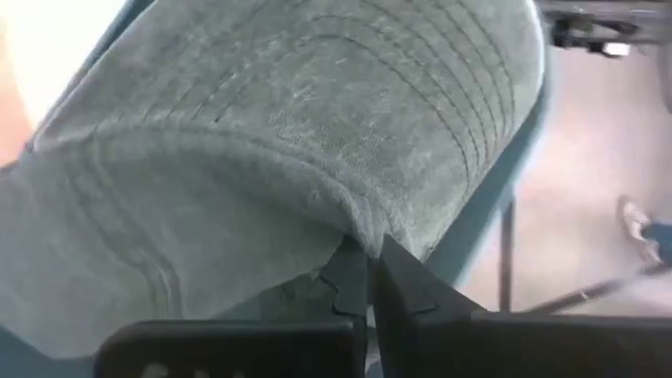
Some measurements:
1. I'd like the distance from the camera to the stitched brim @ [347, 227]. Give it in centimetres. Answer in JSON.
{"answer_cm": 9.9}
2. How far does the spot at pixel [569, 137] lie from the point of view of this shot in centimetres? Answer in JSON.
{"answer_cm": 163.9}
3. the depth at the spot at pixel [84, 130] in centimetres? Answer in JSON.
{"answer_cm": 10.7}
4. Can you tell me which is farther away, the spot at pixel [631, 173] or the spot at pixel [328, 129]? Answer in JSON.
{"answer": "spot at pixel [631, 173]"}
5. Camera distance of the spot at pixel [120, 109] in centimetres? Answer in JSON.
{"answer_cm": 10.7}
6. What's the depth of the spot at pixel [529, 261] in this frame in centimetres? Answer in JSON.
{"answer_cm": 164.6}
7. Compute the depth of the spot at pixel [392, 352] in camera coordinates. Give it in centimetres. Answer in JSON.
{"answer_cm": 7.3}
